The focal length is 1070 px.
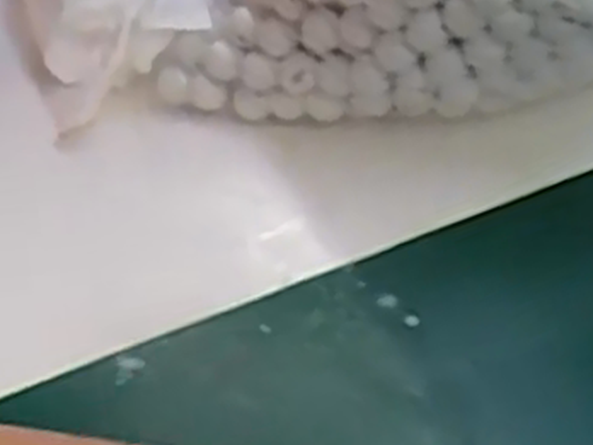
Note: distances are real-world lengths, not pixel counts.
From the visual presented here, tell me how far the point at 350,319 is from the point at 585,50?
0.137 metres

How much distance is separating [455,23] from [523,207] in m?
0.077

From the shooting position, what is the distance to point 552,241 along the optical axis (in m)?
0.400

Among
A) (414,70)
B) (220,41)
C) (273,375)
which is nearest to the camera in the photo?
(273,375)

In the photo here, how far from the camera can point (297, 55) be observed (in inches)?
17.33

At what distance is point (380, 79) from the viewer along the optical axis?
423mm

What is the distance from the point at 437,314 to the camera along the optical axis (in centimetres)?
37.9

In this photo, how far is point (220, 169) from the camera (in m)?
0.483

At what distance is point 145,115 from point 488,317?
7.47 inches

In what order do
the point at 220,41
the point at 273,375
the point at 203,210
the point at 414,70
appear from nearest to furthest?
the point at 273,375, the point at 414,70, the point at 220,41, the point at 203,210

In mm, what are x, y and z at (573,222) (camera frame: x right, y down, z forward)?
(108, 0, 406)

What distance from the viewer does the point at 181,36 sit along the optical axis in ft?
1.511

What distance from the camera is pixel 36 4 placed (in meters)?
0.504

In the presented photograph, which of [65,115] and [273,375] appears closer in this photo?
[273,375]

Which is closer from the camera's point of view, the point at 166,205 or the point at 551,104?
the point at 551,104

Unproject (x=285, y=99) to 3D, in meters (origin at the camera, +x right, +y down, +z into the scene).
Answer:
(-0.004, -0.051, 0.451)

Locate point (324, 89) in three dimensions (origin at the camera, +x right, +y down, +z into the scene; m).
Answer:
(0.012, -0.055, 0.441)

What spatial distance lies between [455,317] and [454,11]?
0.114 meters

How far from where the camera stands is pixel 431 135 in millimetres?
444

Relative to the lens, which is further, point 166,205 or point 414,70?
point 166,205

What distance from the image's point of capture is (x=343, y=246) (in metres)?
0.402

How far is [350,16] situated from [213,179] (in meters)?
0.111

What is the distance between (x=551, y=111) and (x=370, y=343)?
0.140m
